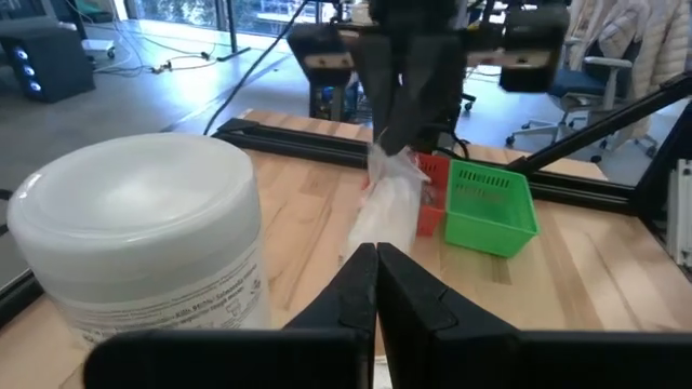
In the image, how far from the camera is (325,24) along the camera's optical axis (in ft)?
0.81

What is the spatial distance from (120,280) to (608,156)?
3186 mm

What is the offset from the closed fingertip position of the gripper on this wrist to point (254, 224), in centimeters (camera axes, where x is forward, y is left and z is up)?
(6.9, 5.8, 0.6)

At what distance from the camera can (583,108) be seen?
7.966 feet

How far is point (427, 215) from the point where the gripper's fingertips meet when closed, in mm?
354

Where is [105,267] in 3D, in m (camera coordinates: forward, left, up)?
(0.133, 0.093, -0.027)

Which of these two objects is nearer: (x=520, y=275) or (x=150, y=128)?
(x=520, y=275)

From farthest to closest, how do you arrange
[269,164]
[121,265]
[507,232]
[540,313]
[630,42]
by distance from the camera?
[630,42], [269,164], [507,232], [540,313], [121,265]

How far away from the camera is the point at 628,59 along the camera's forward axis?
2.22 m

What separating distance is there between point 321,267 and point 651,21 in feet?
9.10

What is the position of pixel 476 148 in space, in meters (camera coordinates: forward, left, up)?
(0.736, -0.270, 0.104)

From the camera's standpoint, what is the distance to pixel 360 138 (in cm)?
70.8

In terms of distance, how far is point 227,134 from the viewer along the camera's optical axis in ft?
2.19

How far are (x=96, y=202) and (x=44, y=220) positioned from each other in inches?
0.72

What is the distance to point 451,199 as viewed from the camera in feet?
1.84

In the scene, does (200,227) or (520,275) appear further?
(520,275)

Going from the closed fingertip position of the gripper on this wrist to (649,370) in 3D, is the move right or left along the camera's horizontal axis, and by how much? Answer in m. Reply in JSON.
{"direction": "right", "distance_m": 0.021}

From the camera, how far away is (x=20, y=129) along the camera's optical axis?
2.48m

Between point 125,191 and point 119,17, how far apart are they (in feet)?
19.14

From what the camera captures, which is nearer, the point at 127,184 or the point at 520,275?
the point at 127,184

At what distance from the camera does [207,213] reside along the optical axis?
5.88 inches

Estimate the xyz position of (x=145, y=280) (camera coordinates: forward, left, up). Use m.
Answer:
(0.140, 0.082, -0.033)

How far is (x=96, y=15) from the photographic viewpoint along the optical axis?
170.42 inches

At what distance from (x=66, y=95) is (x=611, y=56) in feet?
13.97

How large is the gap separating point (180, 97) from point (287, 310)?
3.37 m

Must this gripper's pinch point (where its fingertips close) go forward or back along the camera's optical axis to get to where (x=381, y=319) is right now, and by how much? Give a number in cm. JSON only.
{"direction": "back", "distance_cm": 1.7}

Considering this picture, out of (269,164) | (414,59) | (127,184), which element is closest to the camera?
(127,184)
